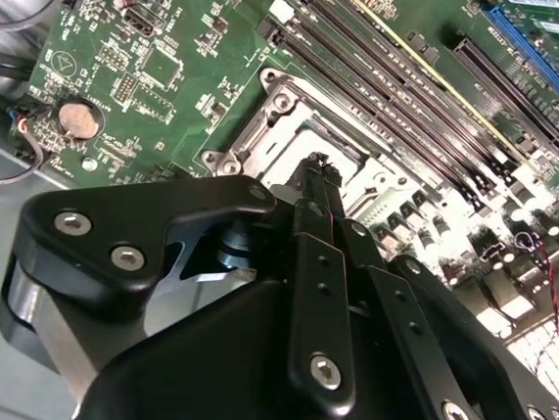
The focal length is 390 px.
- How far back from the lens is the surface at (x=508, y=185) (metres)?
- The depth is 0.199 m.
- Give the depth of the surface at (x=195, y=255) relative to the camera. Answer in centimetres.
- Looks like 10.7 cm.
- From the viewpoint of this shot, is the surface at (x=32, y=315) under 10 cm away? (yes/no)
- Yes.
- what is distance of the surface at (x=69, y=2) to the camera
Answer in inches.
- I'd estimate 6.8 in.
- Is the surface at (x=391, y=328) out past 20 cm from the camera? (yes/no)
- No.
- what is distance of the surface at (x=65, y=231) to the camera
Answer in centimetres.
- 7.2 cm or so.
